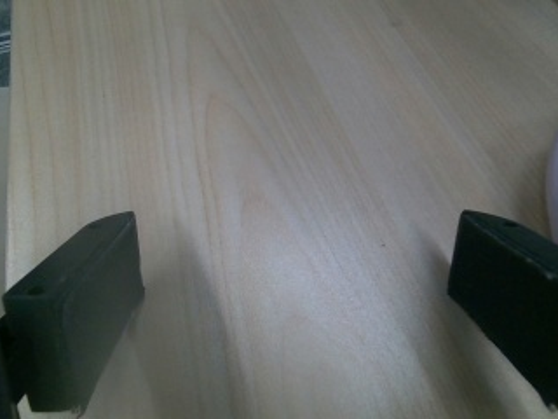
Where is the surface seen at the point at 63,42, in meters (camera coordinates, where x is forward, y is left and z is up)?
(0.146, 0.086, 0.067)

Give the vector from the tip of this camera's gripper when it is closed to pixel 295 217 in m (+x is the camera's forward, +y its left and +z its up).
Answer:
(0.000, -0.001, 0.004)

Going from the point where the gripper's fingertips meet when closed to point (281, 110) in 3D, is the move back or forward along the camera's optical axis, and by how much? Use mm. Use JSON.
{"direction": "forward", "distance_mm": 19}

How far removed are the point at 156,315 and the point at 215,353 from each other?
19 millimetres

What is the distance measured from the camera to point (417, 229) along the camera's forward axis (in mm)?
112

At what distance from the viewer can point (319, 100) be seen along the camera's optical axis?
13.5 cm

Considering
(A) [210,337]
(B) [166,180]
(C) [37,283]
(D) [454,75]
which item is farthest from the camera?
(D) [454,75]

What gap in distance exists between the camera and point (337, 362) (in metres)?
0.094

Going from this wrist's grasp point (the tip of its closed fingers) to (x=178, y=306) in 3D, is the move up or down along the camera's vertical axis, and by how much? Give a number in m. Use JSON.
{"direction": "down", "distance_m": 0.019}

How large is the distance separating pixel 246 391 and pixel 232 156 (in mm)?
69

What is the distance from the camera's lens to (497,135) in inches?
5.06

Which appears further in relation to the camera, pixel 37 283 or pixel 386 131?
pixel 386 131

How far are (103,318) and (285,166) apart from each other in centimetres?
7.0

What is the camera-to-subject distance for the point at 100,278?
69mm

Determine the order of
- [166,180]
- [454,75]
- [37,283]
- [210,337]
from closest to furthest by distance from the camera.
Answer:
[37,283], [210,337], [166,180], [454,75]

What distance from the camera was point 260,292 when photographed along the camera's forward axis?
0.332 feet

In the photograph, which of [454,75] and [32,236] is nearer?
[32,236]

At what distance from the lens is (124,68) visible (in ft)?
0.459

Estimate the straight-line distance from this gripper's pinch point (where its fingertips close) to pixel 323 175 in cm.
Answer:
2.1

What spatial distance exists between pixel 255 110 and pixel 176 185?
0.128ft

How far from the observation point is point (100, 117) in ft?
0.421

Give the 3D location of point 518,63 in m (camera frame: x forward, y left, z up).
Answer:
(0.145, -0.090, 0.055)

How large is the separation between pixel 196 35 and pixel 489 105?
112 mm

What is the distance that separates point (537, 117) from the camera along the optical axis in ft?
0.435

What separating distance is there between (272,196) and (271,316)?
36 mm

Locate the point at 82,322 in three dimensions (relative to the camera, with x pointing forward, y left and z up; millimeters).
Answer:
(63, 34, -19)

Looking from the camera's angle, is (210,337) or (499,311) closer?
(499,311)
